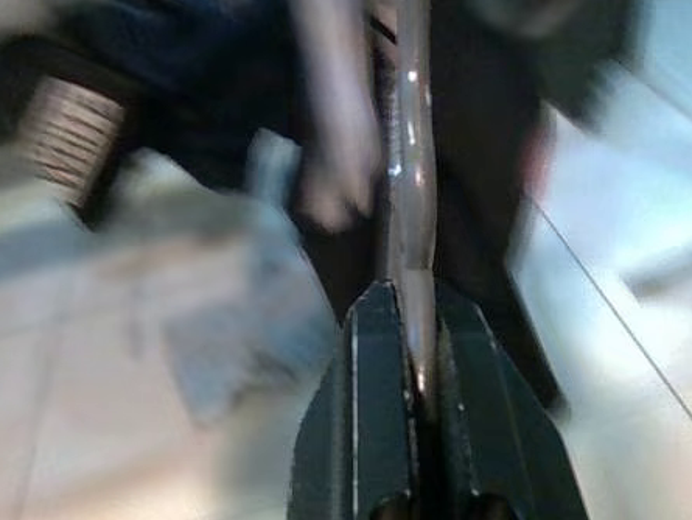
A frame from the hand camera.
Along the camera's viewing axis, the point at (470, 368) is 3 inches out.
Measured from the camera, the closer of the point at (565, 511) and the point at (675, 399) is the point at (565, 511).
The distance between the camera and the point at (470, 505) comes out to 3 inches.
